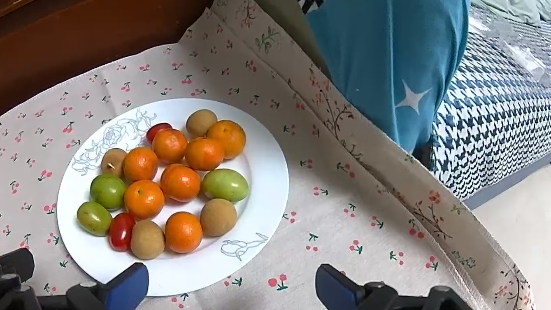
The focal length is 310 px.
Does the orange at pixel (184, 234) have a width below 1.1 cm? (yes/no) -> No.
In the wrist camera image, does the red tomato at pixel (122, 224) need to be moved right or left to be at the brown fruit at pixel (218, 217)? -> right
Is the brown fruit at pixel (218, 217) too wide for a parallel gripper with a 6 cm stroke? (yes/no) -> No.
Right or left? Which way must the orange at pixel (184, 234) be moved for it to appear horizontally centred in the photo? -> right
